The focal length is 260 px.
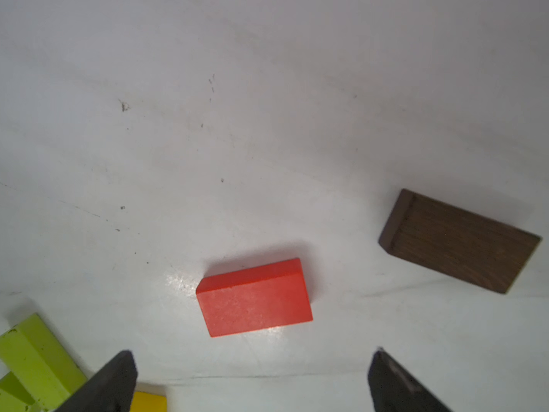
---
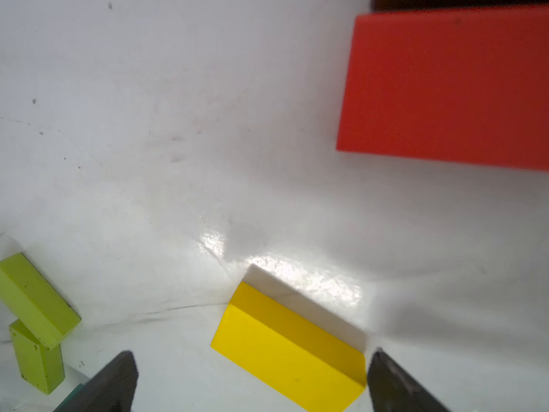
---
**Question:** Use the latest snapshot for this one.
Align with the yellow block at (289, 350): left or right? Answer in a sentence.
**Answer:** The lateral correction needed for the yellow block at (289, 350) is to the right.

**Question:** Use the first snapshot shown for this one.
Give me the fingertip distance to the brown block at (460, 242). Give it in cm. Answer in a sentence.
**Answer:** Measured from the fingertips, the brown block at (460, 242) is 11.0 cm away.

